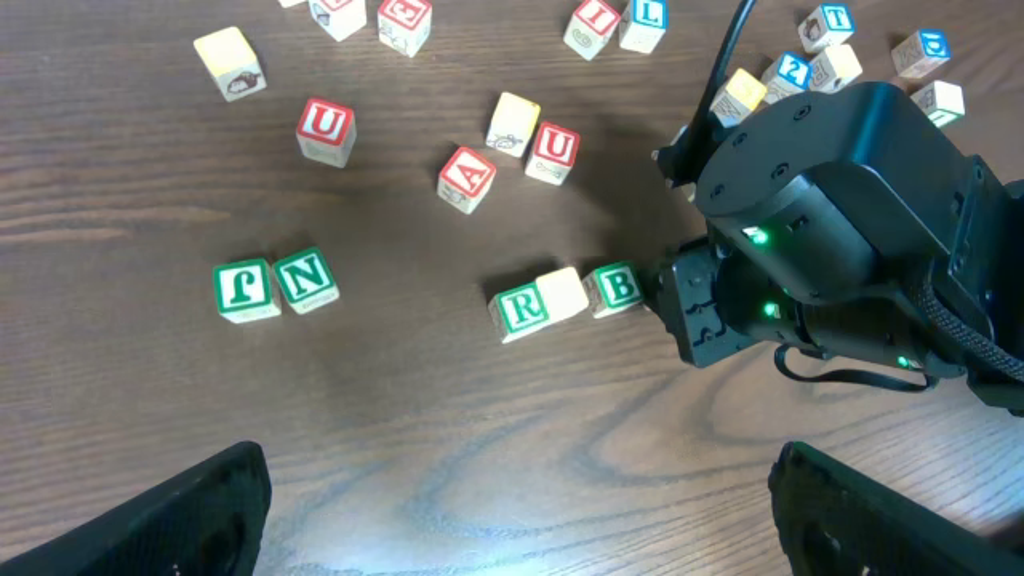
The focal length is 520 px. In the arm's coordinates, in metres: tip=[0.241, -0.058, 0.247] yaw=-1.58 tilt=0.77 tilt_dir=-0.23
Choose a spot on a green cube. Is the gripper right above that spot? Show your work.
Green cube: at (304, 277)
Where the gripper would land: (427, 451)
Offset right in the picture ≈ -0.082 m
Offset up in the picture ≈ 0.100 m
Picture right, in the arm's axes = (cos(yaw), sin(yaw)) = (cos(-1.58), sin(-1.58)) = (-0.009, -1.000)
Picture up, in the arm's axes = (-sin(yaw), cos(yaw)) = (1.000, -0.009)
Move = offset right * picture right + offset up * picture up = -0.082 * (-0.009, -1.000) + 0.100 * (1.000, -0.009) = (0.101, 0.081) m
Goal = tip + move = (0.241, -0.058) + (0.101, 0.081) = (0.342, 0.023) m
Length of the move = sqrt(0.101^2 + 0.081^2) = 0.129 m
Lined up (within 0.02 m)? 0.129 >= 0.02, so no
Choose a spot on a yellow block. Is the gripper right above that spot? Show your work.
Yellow block: at (226, 50)
Where the gripper would land: (427, 451)
Offset right in the picture ≈ -0.150 m
Offset up in the picture ≈ 0.252 m
Picture right, in the arm's axes = (cos(yaw), sin(yaw)) = (cos(-1.58), sin(-1.58)) = (-0.009, -1.000)
Picture up, in the arm's axes = (-sin(yaw), cos(yaw)) = (1.000, -0.009)
Move = offset right * picture right + offset up * picture up = -0.150 * (-0.009, -1.000) + 0.252 * (1.000, -0.009) = (0.253, 0.148) m
Goal = tip + move = (0.241, -0.058) + (0.253, 0.148) = (0.494, 0.090) m
Length of the move = sqrt(0.253^2 + 0.148^2) = 0.293 m
Lined up (within 0.02 m)? 0.293 >= 0.02, so no
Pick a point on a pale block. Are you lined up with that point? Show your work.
Pale block: at (517, 112)
Where the gripper would land: (427, 451)
Offset right in the picture ≈ 0.048 m
Offset up in the picture ≈ 0.234 m
Picture right, in the arm's axes = (cos(yaw), sin(yaw)) = (cos(-1.58), sin(-1.58)) = (-0.009, -1.000)
Picture up, in the arm's axes = (-sin(yaw), cos(yaw)) = (1.000, -0.009)
Move = offset right * picture right + offset up * picture up = 0.048 * (-0.009, -1.000) + 0.234 * (1.000, -0.009) = (0.234, -0.050) m
Goal = tip + move = (0.241, -0.058) + (0.234, -0.050) = (0.475, -0.108) m
Length of the move = sqrt(0.234^2 + (-0.050)^2) = 0.239 m
Lined up (within 0.02 m)? 0.239 >= 0.02, so no
